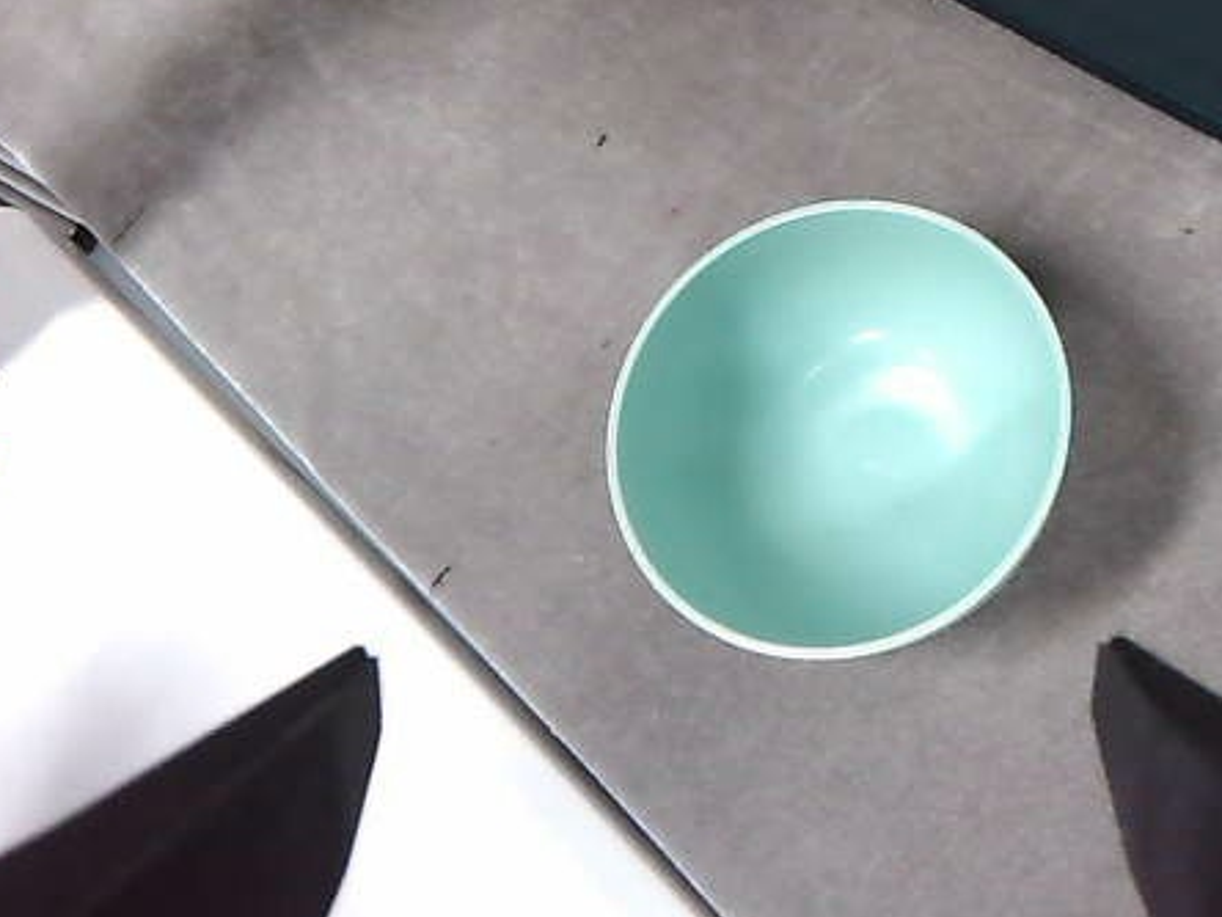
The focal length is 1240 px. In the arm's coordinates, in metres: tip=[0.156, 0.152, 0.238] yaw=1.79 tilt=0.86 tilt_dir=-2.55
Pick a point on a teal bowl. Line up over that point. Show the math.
Teal bowl: pixel (840, 428)
Going straight down, the gripper lands at: (1072, 841)
Offset right in the image ≈ -0.054 m
Offset up in the image ≈ 0.113 m
Image right, in the arm's axes = (cos(yaw), sin(yaw)) = (cos(1.79), sin(1.79)) = (-0.217, 0.976)
Image up, in the arm's axes = (-sin(yaw), cos(yaw)) = (-0.976, -0.217)
Move = offset right × image right + offset up × image up = -0.054 × (-0.217, 0.976) + 0.113 × (-0.976, -0.217) = (-0.099, -0.077) m
New position = tip + move = (0.156, 0.152) + (-0.099, -0.077) = (0.057, 0.075) m
Length of the move = √((-0.099)² + (-0.077)²) = 0.125 m
Lined up to begin with (within 0.02 m)? 0.125 ≥ 0.02, so no
